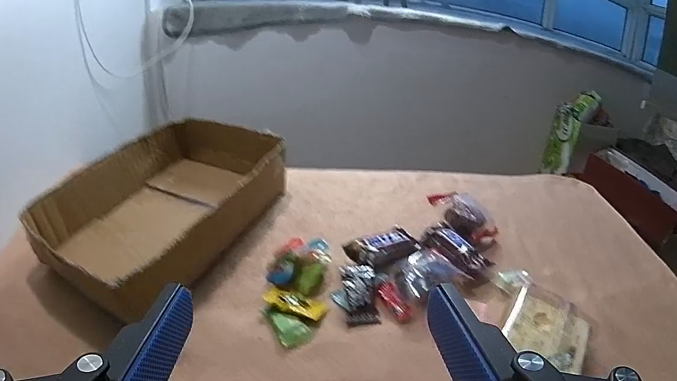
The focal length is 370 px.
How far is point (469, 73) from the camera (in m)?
0.82
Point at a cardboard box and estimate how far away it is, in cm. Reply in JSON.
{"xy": [150, 214], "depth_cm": 37.7}
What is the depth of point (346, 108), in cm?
86.1
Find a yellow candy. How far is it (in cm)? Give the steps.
Location: (286, 300)
Edges: (264, 294), (325, 314)
Size in the image = sqrt((325 - 264)^2 + (314 - 294)^2) = 64 px
Physical size: about 5.1 cm
Distance = focal length * physical size / size in the image = 370 * 5.1 / 64 = 29.5 cm
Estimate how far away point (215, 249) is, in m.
0.31
